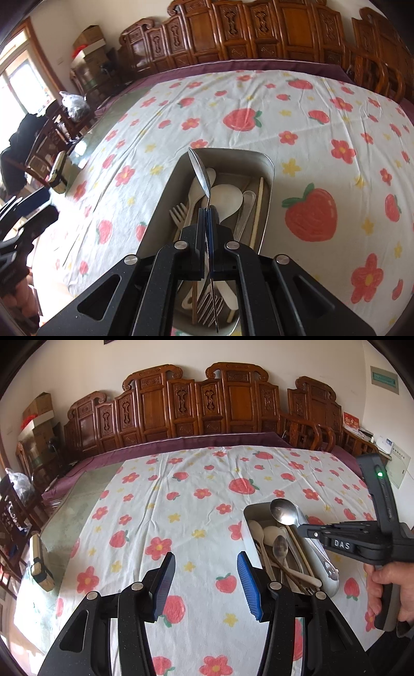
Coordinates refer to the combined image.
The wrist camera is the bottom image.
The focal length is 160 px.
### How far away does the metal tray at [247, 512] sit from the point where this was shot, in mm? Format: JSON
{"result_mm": 298}

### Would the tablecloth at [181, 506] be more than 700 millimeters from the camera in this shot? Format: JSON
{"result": false}

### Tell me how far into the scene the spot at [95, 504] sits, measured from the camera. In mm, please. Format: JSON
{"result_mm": 428}

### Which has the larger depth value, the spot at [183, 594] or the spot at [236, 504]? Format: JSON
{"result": "spot at [236, 504]"}

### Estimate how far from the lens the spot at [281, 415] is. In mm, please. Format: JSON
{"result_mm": 1010}

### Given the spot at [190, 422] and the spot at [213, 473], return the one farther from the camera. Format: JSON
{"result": "spot at [190, 422]"}

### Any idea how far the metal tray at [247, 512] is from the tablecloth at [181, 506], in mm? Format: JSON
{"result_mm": 168}

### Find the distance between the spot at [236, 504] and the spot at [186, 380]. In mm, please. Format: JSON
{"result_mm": 1199}

